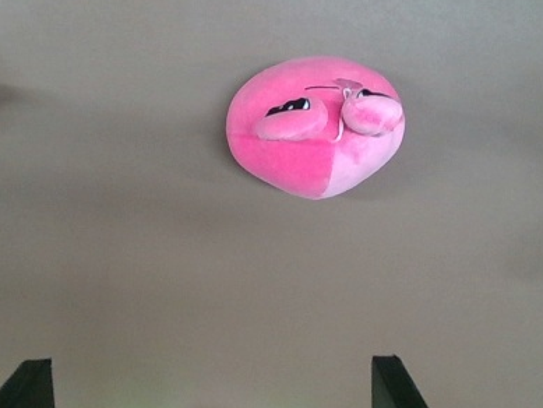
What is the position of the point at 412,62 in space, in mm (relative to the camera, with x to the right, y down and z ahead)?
(165, -167, 632)

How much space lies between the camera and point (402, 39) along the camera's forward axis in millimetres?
625

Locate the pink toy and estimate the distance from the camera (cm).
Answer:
(316, 125), 47.0 cm

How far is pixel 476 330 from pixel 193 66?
496 millimetres

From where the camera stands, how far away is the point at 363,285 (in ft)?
2.340

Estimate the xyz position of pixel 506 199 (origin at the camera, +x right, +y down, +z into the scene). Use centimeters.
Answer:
(28.7, -0.7, 67.3)

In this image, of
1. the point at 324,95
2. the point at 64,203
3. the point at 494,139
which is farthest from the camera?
the point at 64,203

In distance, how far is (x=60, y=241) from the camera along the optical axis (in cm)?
71.3

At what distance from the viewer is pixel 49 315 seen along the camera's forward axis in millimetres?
745

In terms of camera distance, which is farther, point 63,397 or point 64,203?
point 63,397

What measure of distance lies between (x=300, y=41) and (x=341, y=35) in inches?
1.88

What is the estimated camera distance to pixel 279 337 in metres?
0.739

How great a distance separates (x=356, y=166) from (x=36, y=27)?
423mm

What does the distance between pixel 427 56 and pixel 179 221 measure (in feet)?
1.202

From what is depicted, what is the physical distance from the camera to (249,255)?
0.708 metres

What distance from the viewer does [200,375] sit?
760mm

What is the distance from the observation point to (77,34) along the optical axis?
637mm

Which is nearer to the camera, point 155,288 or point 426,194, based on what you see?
point 426,194
